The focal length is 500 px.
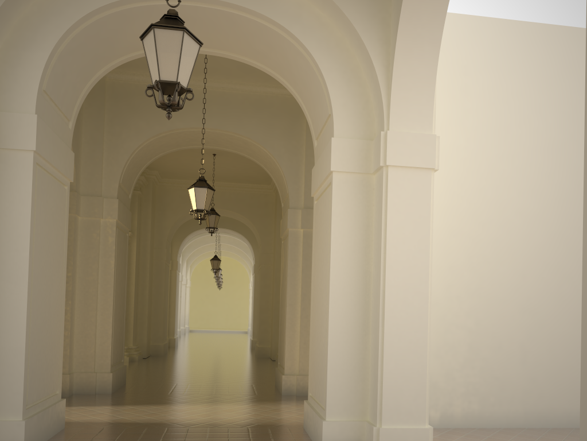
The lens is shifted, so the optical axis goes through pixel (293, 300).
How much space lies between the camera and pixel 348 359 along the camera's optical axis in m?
6.37

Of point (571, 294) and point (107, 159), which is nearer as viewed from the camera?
point (571, 294)

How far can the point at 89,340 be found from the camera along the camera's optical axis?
1016 cm

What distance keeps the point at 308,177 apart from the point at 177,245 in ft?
44.9

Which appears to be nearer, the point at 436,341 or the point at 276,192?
the point at 436,341

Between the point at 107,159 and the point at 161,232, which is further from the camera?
the point at 161,232

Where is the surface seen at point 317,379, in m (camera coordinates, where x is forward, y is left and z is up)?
(6.95, -0.34, -1.09)

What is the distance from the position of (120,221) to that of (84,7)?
5.10 meters

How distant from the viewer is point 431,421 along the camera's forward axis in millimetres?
7963

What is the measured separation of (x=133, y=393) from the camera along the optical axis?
1042 cm

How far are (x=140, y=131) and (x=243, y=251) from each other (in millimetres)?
22460

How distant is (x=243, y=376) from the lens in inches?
531

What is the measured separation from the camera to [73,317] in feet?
32.8

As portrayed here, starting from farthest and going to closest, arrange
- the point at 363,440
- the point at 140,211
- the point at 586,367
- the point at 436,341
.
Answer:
the point at 140,211
the point at 436,341
the point at 363,440
the point at 586,367

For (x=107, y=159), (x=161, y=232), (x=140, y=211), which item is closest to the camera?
(x=107, y=159)

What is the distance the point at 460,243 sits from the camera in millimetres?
8087

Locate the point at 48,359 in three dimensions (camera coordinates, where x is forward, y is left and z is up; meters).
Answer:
(6.65, 3.25, -0.77)

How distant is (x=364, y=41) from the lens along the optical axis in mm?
6109

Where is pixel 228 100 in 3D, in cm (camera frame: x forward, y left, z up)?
(1073, 139, 427)

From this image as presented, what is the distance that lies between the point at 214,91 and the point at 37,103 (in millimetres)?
5347

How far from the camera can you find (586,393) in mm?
2575

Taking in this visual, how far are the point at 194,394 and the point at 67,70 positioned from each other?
21.0ft

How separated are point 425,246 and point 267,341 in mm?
13570
